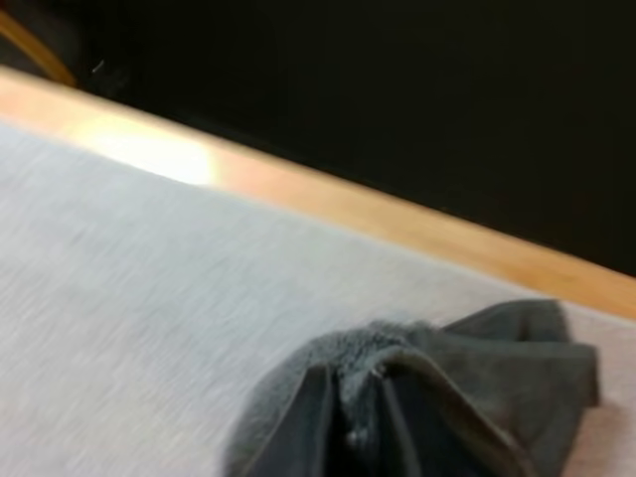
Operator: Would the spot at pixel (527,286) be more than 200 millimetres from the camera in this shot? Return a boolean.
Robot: true
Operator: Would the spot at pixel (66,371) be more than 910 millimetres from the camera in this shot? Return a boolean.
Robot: false
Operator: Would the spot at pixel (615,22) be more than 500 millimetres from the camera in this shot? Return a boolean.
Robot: true
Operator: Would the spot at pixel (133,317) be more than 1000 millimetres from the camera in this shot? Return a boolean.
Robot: false
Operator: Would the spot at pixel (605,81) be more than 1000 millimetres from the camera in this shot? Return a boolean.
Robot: false
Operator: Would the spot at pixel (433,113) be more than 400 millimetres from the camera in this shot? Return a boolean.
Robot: true
